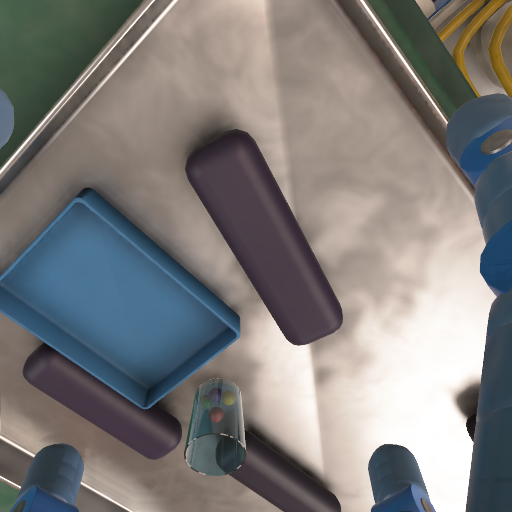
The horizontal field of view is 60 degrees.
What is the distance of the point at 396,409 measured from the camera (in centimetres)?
59.0

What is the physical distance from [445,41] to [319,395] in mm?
776

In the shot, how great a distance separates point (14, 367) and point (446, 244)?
0.519 m

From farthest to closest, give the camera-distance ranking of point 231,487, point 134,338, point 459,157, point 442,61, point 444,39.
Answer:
point 444,39 → point 231,487 → point 134,338 → point 442,61 → point 459,157

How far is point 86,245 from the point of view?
461 mm

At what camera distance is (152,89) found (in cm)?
39.9

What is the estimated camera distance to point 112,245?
0.462 m

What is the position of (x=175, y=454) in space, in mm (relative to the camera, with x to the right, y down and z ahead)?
(-111, 273, 612)

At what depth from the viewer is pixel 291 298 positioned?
1.462ft

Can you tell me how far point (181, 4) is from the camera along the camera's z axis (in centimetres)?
37.0

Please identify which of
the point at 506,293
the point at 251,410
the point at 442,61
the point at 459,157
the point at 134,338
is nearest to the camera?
the point at 506,293

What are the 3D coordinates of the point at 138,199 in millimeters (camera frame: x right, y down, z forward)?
(-117, -56, 445)

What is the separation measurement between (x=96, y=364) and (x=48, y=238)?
6.11 inches

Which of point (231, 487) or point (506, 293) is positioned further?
point (231, 487)

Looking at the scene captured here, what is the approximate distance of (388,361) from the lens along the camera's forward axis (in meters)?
0.552

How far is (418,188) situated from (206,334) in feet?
0.924

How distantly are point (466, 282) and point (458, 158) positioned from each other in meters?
0.448

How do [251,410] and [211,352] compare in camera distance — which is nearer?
[211,352]

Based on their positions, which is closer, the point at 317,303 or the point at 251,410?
the point at 317,303

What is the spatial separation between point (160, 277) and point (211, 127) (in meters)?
0.169

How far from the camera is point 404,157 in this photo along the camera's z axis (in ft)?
1.430

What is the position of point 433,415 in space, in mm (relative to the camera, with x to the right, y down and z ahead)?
(238, 214, 597)

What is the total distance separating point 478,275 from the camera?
1.642 ft
